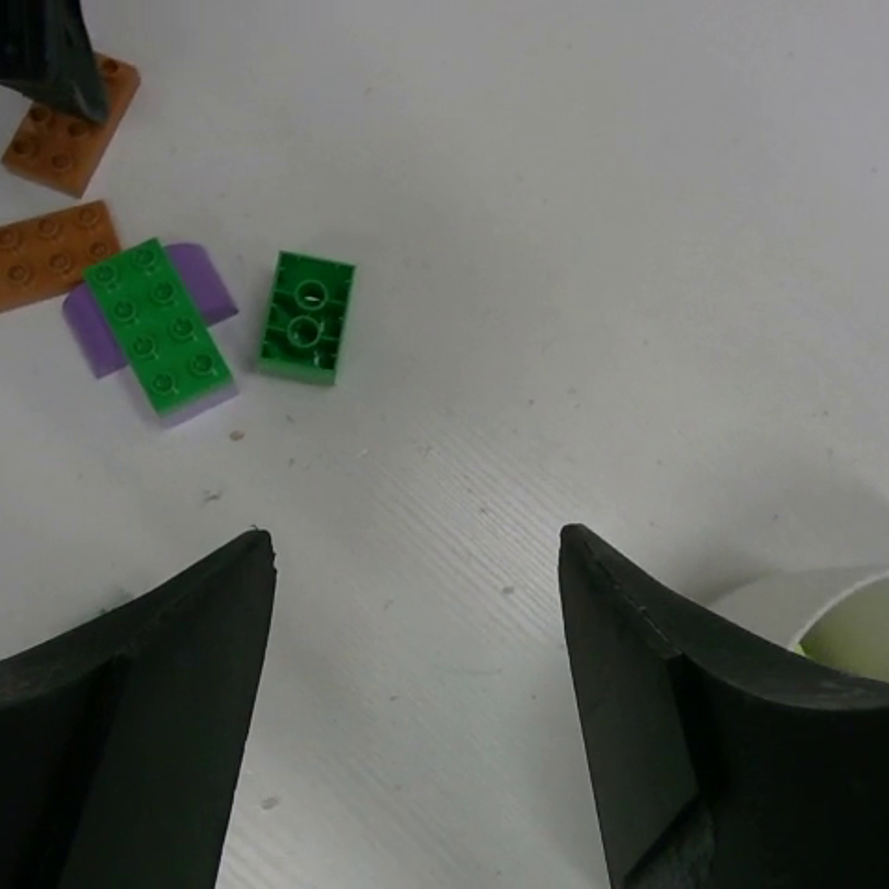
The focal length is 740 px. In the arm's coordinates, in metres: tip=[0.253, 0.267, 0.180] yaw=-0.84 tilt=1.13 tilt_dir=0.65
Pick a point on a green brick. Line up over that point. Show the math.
Green brick: at (312, 286)
Spot straight below the gripper: (367, 589)
Gap right in the image ≈ -0.025 m
Gap up in the image ≈ 0.120 m
Image right, in the arm's axes = (cos(yaw), sin(yaw)) = (cos(-0.84), sin(-0.84)) = (0.667, -0.745)
Image up, in the arm's axes = (-sin(yaw), cos(yaw)) = (0.745, 0.667)
Move = gap right · image right + gap up · image up = -0.025 · (0.667, -0.745) + 0.120 · (0.745, 0.667) = (0.073, 0.099) m
Target = tip + move = (0.253, 0.267) + (0.073, 0.099) = (0.326, 0.366) m
Length of the move = √(0.073² + 0.099²) = 0.123 m
Lined up already (within 0.02 m)? 0.123 ≥ 0.02, so no
